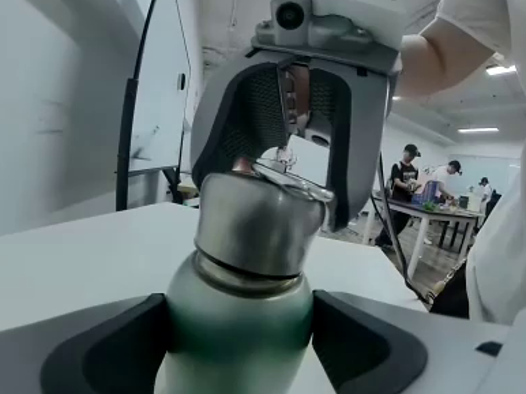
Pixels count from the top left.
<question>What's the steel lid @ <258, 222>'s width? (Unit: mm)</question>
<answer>about 41 mm</answer>
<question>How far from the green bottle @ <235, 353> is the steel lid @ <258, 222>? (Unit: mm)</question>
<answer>about 49 mm</answer>
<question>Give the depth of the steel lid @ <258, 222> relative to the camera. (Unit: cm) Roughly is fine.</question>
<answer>about 6 cm</answer>
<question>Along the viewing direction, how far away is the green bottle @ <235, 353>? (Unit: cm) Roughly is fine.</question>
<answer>about 6 cm</answer>
